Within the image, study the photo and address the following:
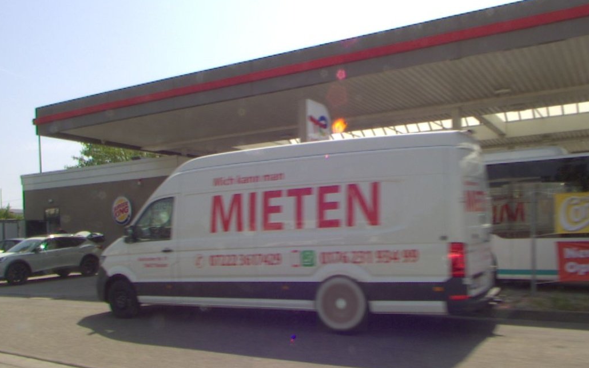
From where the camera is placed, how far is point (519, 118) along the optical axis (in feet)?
75.2

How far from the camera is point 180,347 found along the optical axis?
7786 millimetres

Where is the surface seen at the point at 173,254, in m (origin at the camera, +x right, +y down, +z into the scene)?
(-2.04, 1.15, 9.46)

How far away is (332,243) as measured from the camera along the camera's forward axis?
317 inches

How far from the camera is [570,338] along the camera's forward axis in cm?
743

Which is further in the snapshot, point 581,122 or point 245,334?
point 581,122

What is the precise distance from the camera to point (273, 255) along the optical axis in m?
8.53

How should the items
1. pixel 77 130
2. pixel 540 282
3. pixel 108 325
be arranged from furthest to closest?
1. pixel 77 130
2. pixel 540 282
3. pixel 108 325

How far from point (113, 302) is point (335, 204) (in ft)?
15.9

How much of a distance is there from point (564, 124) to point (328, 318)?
1768 cm

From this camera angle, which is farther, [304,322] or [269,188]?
[304,322]

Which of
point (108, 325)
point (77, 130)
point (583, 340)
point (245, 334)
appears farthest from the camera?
point (77, 130)

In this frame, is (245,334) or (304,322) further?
(304,322)

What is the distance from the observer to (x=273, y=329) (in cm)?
885

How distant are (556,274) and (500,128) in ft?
37.1

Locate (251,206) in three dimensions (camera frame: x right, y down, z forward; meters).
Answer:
(-0.67, 0.35, 8.85)

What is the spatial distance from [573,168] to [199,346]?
8.50m

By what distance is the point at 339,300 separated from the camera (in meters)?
7.96

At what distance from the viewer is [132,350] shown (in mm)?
7796

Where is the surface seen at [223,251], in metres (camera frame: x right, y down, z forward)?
(-1.14, 1.04, 9.00)

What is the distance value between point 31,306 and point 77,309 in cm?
159

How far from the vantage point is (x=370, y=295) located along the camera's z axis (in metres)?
7.68

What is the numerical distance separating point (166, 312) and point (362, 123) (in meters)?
9.90
